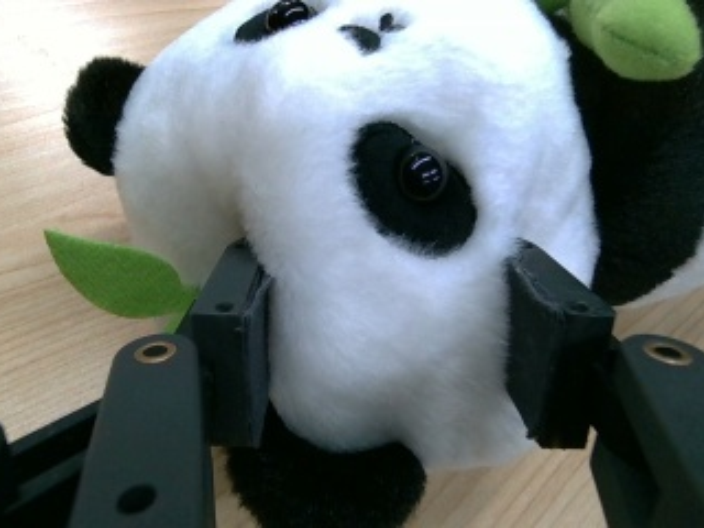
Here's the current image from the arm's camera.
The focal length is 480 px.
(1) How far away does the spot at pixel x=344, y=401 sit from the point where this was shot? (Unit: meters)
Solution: 0.082 meters
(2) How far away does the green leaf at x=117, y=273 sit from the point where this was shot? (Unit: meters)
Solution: 0.109 meters
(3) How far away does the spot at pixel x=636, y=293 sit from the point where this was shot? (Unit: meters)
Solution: 0.112 meters
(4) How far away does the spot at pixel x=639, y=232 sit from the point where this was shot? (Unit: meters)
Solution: 0.114 meters
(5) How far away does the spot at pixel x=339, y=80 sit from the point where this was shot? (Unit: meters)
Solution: 0.089 meters
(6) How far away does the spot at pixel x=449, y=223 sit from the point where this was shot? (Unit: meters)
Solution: 0.085 meters
